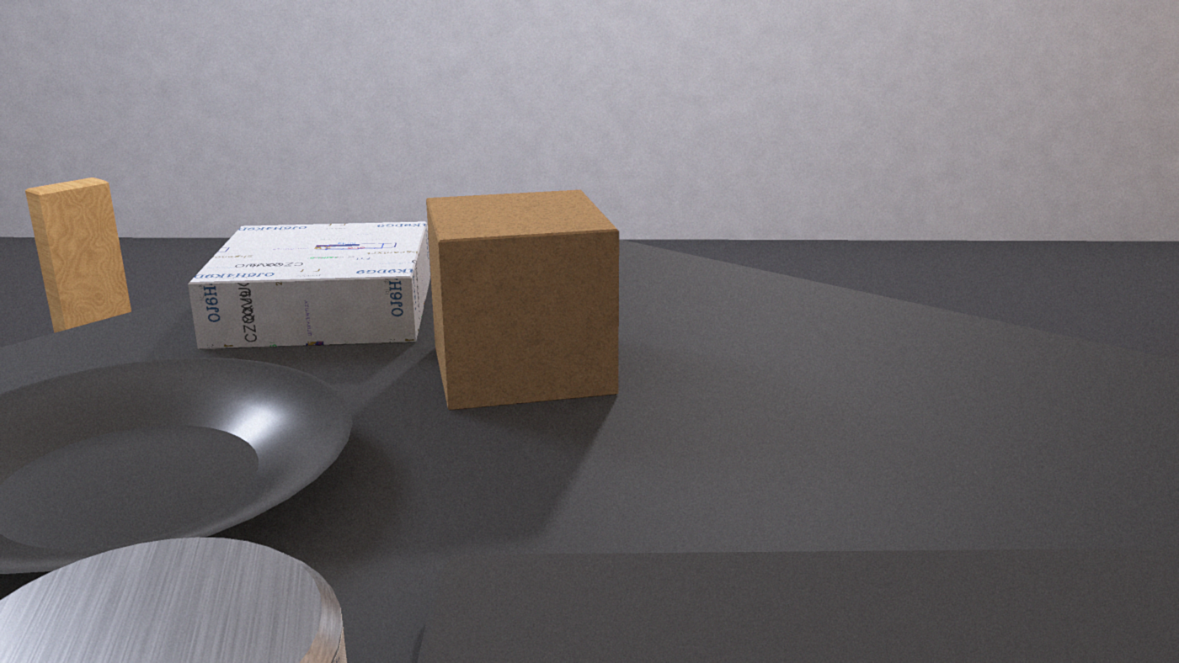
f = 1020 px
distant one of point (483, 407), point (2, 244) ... point (2, 244)
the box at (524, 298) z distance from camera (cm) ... 39
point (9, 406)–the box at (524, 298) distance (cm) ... 19
